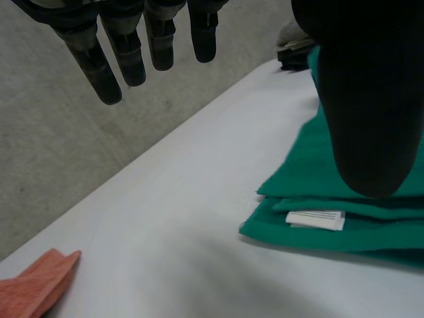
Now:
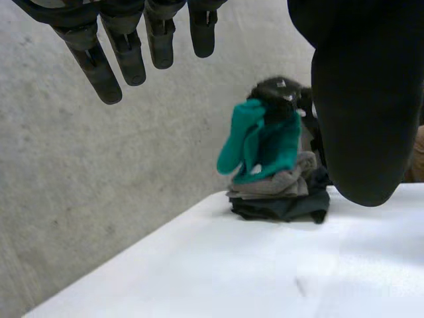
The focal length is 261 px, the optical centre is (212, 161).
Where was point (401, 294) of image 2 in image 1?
out of view
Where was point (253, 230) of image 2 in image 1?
[305, 76]
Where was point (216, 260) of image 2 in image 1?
[269, 104]
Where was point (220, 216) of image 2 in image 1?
[270, 77]
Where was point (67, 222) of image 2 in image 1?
[130, 98]
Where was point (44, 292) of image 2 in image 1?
[129, 156]
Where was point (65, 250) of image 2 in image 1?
[136, 123]
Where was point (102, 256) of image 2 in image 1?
[167, 128]
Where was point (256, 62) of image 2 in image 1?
out of view
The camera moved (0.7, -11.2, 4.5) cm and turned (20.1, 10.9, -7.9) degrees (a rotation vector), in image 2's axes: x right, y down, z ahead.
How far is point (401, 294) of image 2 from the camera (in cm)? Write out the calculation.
In image 1: out of view, so can't triangulate
Depth by eye ~ 32.8 cm
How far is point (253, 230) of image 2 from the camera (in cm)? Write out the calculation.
In image 1: (305, 76)
Lens distortion: small
Corrected for the turn = (305, 76) rotated by (-20.1, -10.9, 7.9) degrees = (253, 181)
Disparity in y = 181 - 230 = -49 px
Pixels from centre = 181 - 161 = 20 px
Depth = (focal length * move down - pixels from centre * move ahead) / disparity = (261 * (-11.2) - 20 * 4.5) / (-49) = (-2923.2 - 90) / (-49) = -3013.2 / (-49) = 61.5 cm
